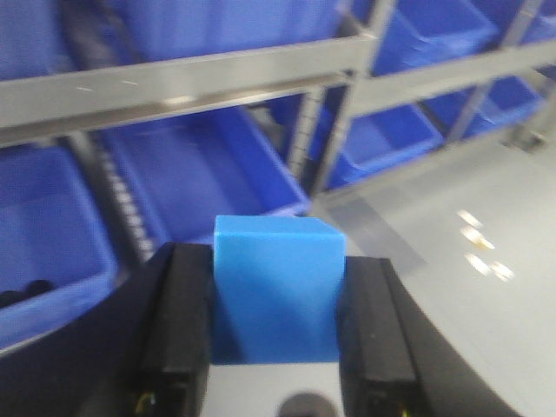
Q: Is the blue block at <279, 265> too wide to fit between gripper fingers opened all the way to 2 cm?
A: Yes
Q: In the picture, is the blue bin at <194, 168> further left or further right than the blue block at <279, 265>?
A: left
Q: In the image, to move the rack at <85, 100> to the blue block at <279, 265>, is the direction down or up?
A: down
Q: which direction does the rack at <85, 100> have to move sideways to be centered in the pic?
A: right
Q: To head to the blue block at <279, 265>, should the blue bin at <194, 168> move down or up in the image?
A: down
